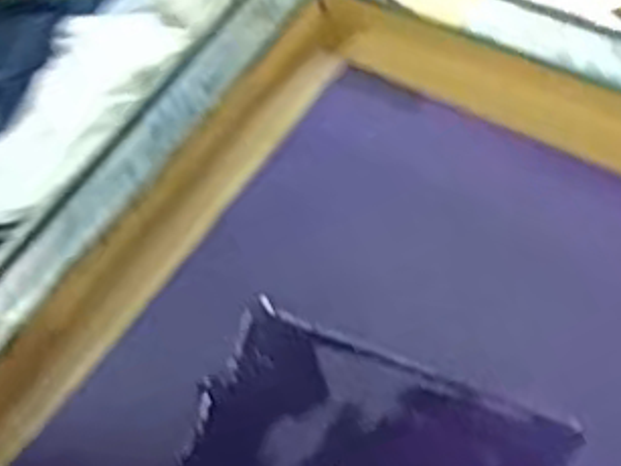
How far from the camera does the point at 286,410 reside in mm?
521

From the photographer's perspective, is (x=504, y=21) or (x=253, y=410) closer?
(x=253, y=410)

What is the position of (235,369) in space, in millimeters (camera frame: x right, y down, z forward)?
(-34, 63, 535)

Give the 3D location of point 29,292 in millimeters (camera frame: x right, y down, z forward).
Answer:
(-133, 28, 544)

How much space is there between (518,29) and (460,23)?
30 mm

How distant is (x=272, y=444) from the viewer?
51.0 centimetres

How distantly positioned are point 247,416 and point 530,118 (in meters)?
0.23

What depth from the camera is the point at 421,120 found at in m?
0.61

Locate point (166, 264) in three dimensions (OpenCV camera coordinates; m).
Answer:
(-0.072, 0.016, 0.584)

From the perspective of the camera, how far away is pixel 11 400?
20.90 inches

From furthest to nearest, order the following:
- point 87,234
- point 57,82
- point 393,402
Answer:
point 57,82 → point 87,234 → point 393,402

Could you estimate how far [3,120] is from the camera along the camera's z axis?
1117 millimetres

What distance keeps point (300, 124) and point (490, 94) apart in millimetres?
102

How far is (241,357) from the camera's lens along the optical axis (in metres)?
0.53

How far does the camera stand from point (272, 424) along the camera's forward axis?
514 mm

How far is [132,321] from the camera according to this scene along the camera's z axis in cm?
56.8

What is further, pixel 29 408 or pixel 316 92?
pixel 316 92

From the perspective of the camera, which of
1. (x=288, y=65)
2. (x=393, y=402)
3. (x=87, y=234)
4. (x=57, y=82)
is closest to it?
(x=393, y=402)

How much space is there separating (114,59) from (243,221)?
0.57 metres

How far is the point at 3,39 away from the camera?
1118 millimetres

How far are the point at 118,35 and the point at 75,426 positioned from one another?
2.126ft

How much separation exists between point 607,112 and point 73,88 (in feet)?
2.09

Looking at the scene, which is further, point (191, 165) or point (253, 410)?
point (191, 165)
